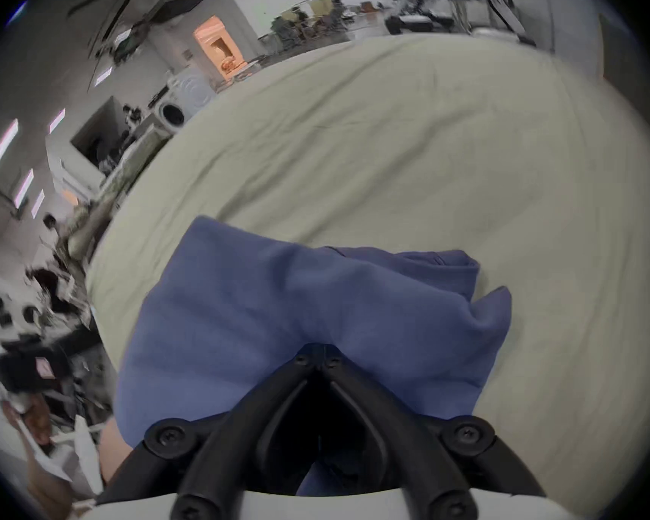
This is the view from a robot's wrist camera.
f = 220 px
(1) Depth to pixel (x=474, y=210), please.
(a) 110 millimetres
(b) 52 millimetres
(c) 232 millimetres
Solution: (a) 110 millimetres
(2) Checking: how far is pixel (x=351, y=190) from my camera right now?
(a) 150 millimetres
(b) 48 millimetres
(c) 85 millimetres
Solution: (a) 150 millimetres
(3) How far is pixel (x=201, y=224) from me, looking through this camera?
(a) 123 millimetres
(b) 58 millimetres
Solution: (a) 123 millimetres
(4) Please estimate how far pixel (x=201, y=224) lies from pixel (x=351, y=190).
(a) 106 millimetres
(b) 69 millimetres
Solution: (a) 106 millimetres
